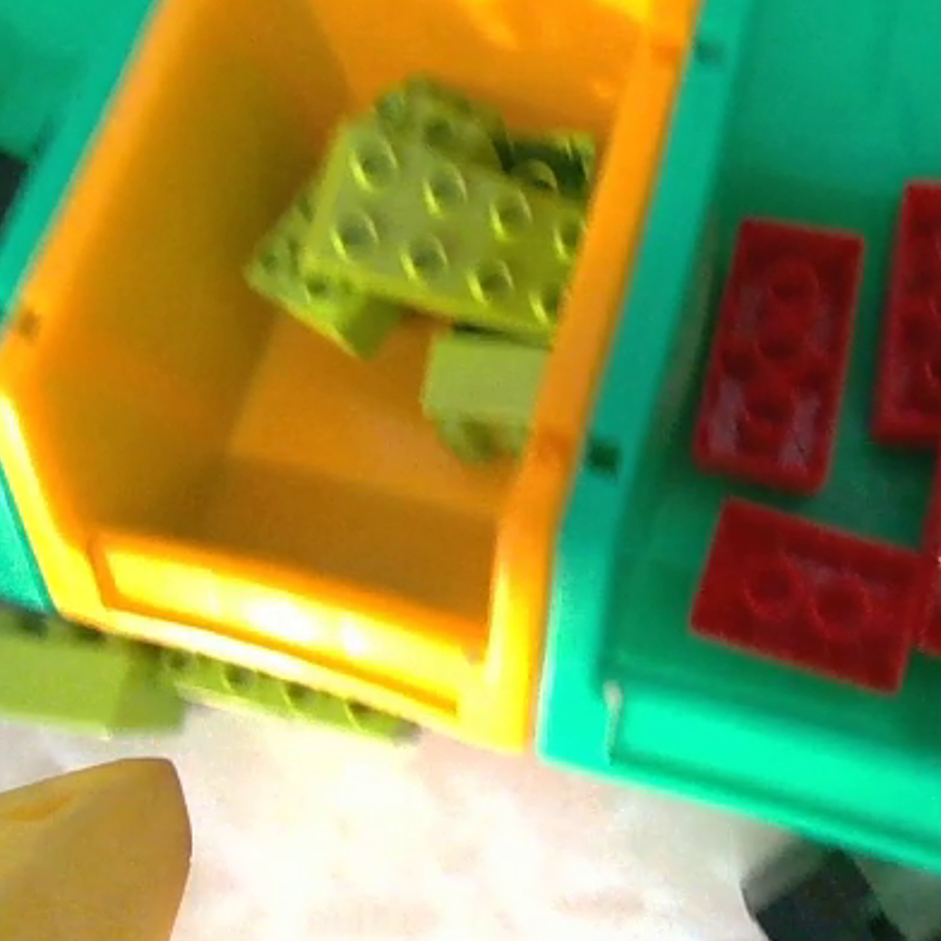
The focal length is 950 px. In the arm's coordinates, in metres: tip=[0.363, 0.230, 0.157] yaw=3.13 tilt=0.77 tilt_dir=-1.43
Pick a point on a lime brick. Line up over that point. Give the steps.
Lime brick: at (13, 666)
Where the gripper would land: (653, 777)
Gap right in the picture ≈ -0.153 m
Gap up in the picture ≈ 0.024 m
Picture right, in the arm's axes = (cos(yaw), sin(yaw)) = (cos(3.13), sin(3.13)) = (-1.000, 0.012)
Picture up, in the arm's axes = (-sin(yaw), cos(yaw)) = (-0.012, -1.000)
Move = gap right × picture right + gap up × picture up = -0.153 × (-1.000, 0.012) + 0.024 × (-0.012, -1.000) = (0.153, -0.026) m
Goal = tip + move = (0.363, 0.230) + (0.153, -0.026) = (0.516, 0.204) m
Distance to move = √(0.153² + (-0.026)²) = 0.155 m
Lined up before moving (within 0.02 m)? 0.155 ≥ 0.02, so no
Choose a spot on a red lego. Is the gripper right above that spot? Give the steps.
Red lego: at (764, 426)
Where the gripper would land: (653, 777)
Gap right in the picture ≈ 0.028 m
Gap up in the picture ≈ 0.079 m
Picture right, in the arm's axes = (cos(yaw), sin(yaw)) = (cos(3.13), sin(3.13)) = (-1.000, 0.012)
Picture up, in the arm's axes = (-sin(yaw), cos(yaw)) = (-0.012, -1.000)
Move = gap right × picture right + gap up × picture up = 0.028 × (-1.000, 0.012) + 0.079 × (-0.012, -1.000) = (-0.029, -0.079) m
Goal = tip + move = (0.363, 0.230) + (-0.029, -0.079) = (0.334, 0.151) m
Distance to move = √((-0.029)² + (-0.079)²) = 0.084 m
Lined up (within 0.02 m)? 0.084 ≥ 0.02, so no
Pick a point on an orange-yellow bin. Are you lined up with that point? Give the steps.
Orange-yellow bin: at (243, 493)
Where the gripper would land: (653, 777)
Gap right in the picture ≈ -0.112 m
Gap up in the picture ≈ 0.073 m
Picture right, in the arm's axes = (cos(yaw), sin(yaw)) = (cos(3.13), sin(3.13)) = (-1.000, 0.012)
Picture up, in the arm's axes = (-sin(yaw), cos(yaw)) = (-0.012, -1.000)
Move = gap right × picture right + gap up × picture up = -0.112 × (-1.000, 0.012) + 0.073 × (-0.012, -1.000) = (0.111, -0.074) m
Goal = tip + move = (0.363, 0.230) + (0.111, -0.074) = (0.474, 0.156) m
Distance to move = √(0.111² + (-0.074)²) = 0.133 m
Lined up (within 0.02 m)? 0.133 ≥ 0.02, so no
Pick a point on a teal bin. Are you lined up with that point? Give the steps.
Teal bin: at (855, 68)
Where the gripper would land: (653, 777)
Gap right in the picture ≈ 0.053 m
Gap up in the picture ≈ 0.156 m
Picture right, in the arm's axes = (cos(yaw), sin(yaw)) = (cos(3.13), sin(3.13)) = (-1.000, 0.012)
Picture up, in the arm's axes = (-sin(yaw), cos(yaw)) = (-0.012, -1.000)
Move = gap right × picture right + gap up × picture up = 0.053 × (-1.000, 0.012) + 0.156 × (-0.012, -1.000) = (-0.055, -0.155) m
Goal = tip + move = (0.363, 0.230) + (-0.055, -0.155) = (0.308, 0.075) m
Distance to move = √((-0.055)² + (-0.155)²) = 0.164 m
Lined up (within 0.02 m)? 0.164 ≥ 0.02, so no
